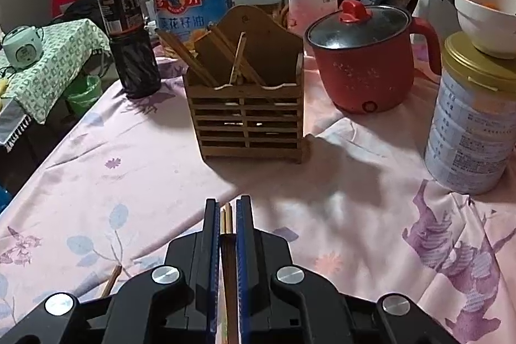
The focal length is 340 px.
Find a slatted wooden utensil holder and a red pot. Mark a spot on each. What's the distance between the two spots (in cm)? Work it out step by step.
Slatted wooden utensil holder: pixel (239, 121), depth ~ 43.8 cm
Red pot: pixel (361, 46), depth ~ 42.3 cm
Difference in the image plane ~ 19.2 cm
Depth difference = 43.8 - 42.3 = 1.5 cm
Distance = sqrt(difference in the image plane**2 + depth difference**2) = sqrt(19.2**2 + 1.5**2) = 19.3 cm
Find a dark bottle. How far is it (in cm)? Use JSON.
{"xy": [119, 1], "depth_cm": 55.3}
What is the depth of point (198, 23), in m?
0.632
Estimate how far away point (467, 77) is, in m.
0.294
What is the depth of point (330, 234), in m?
0.352
